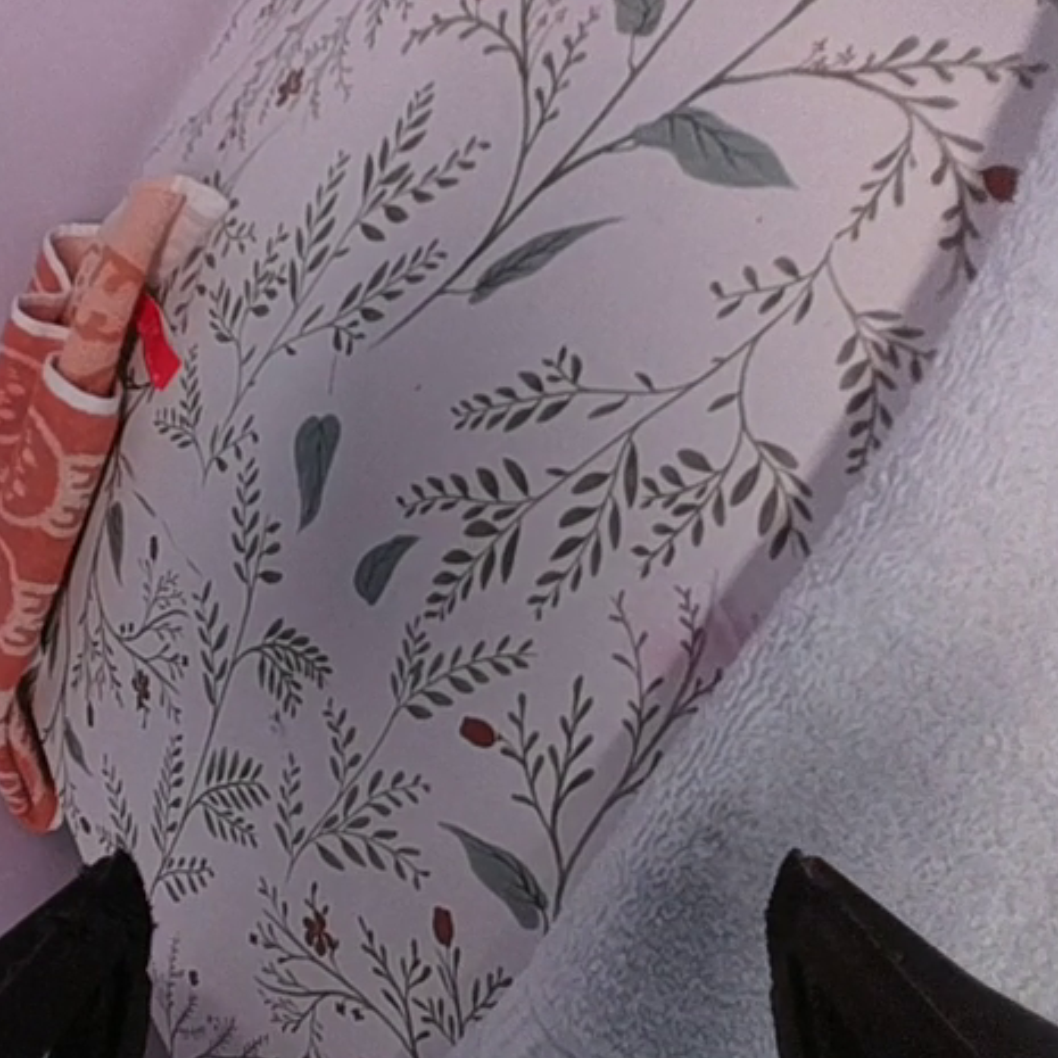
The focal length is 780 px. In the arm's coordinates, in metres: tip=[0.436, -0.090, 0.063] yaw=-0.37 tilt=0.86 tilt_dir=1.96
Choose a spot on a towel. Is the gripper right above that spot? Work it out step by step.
Towel: pixel (46, 424)
Going straight down, the gripper lands at: (631, 827)
Offset right in the picture ≈ -0.213 m
Offset up in the picture ≈ 0.108 m
Picture right, in the arm's axes = (cos(yaw), sin(yaw)) = (cos(-0.37), sin(-0.37)) = (0.932, -0.362)
Picture up, in the arm's axes = (-sin(yaw), cos(yaw)) = (0.362, 0.932)
Move = offset right × picture right + offset up × picture up = -0.213 × (0.932, -0.362) + 0.108 × (0.362, 0.932) = (-0.159, 0.178) m
Goal = tip + move = (0.436, -0.090) + (-0.159, 0.178) = (0.277, 0.088) m
Length of the move = √((-0.159)² + 0.178²) = 0.239 m
Lined up (within 0.02 m)? 0.239 ≥ 0.02, so no
